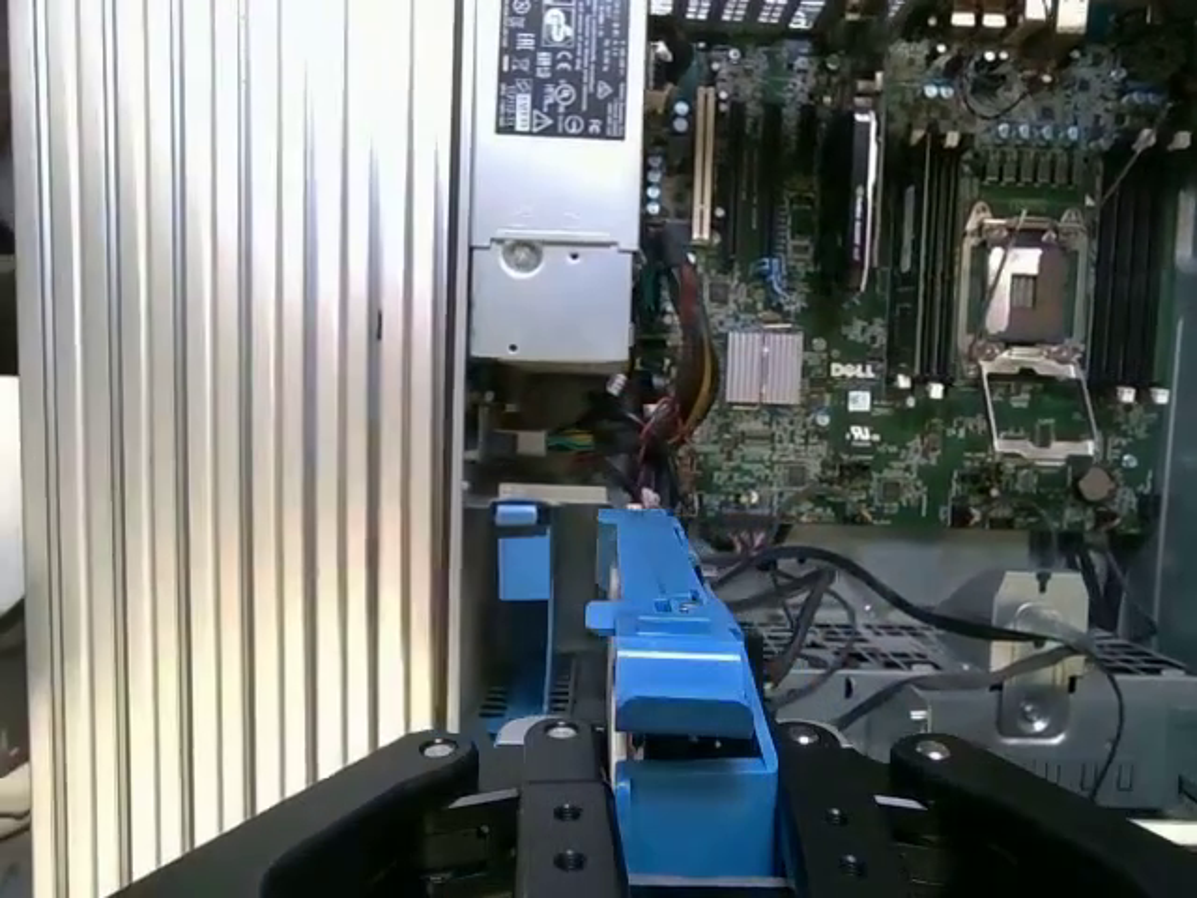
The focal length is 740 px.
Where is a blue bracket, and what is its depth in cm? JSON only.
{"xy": [696, 818], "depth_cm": 9.6}
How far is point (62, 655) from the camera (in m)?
0.481
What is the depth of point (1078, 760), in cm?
37.9
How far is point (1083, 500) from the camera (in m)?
0.458
